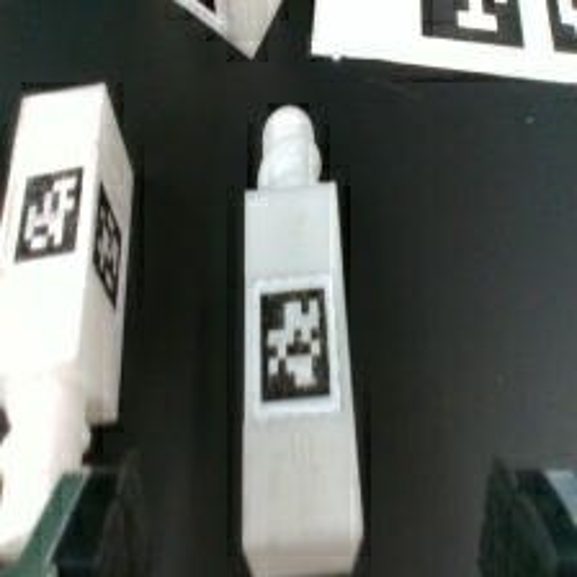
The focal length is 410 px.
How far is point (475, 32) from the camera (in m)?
0.195
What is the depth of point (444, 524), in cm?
13.0
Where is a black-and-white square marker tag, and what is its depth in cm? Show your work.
Location: (50, 204)
Edge pixels: (22, 212), (78, 218)
Size in pixels = √((78 - 22)² + (218 - 212)²) = 56 px
True size ≈ 2.0 cm
Depth = focal length · true size / size in pixels = 410 · 2.0 / 56 = 14.6 cm
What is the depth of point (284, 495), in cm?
10.4
